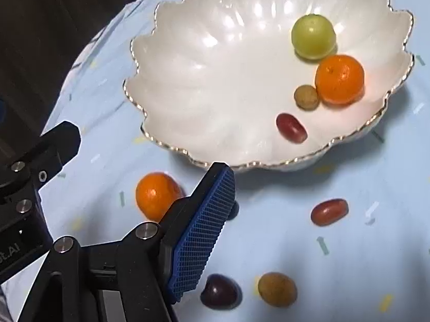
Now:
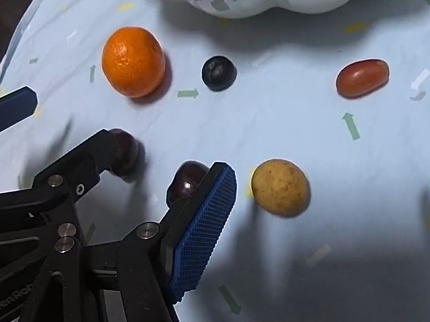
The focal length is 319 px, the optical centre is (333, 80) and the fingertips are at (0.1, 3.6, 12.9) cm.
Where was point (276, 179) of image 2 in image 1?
[274, 287]
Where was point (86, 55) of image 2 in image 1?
[113, 181]
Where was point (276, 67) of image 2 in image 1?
[267, 204]
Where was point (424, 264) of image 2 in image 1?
out of view
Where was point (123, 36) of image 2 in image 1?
[152, 182]
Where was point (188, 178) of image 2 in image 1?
[214, 287]
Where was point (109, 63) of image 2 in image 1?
[143, 203]
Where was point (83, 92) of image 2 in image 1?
[116, 212]
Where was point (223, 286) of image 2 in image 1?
out of view
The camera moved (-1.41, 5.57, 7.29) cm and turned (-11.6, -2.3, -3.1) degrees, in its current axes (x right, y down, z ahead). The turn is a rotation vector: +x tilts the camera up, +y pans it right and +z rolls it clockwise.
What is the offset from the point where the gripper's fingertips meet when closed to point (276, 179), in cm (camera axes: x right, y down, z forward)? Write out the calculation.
In image 1: (274, 287)
Lens distortion: too large to triangulate
Estimated depth ≈ 13.6 cm
Right of the camera ≈ -2.5 cm
Down from the camera ≈ 4.4 cm
From the fingertips = (right, down, depth) - fingertips = (-2.5, 4.4, 13.6) - (0.1, 3.6, 12.9) = (-2.6, 0.8, 0.7) cm
Between the fingers? maybe
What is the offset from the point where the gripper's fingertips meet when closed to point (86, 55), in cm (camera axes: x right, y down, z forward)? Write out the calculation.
In image 1: (113, 181)
Lens distortion: noticeable, but triangulation still works here
Without the rotation = (113, 181) rotated by (11.6, 2.3, 3.1) degrees = (136, 101)
Shift in x = 136 - 86 = 50 px
Pixels from centre = 136 - 333 = -197 px
Depth = (focal length × move right - pixels from centre × move ahead) / shift = (319 × (-1.41) - (-197) × 7.29) / 50 = (-449.79 - (-1436.13)) / 50 = 986.34 / 50 = 19.7 cm
Right of the camera ≈ -19.6 cm
Down from the camera ≈ -2.0 cm
From the fingertips = (right, down, depth) - fingertips = (-19.6, -2.0, 19.7) - (0.1, 3.6, 12.9) = (-19.7, -5.6, 6.8) cm
Between the fingers? no
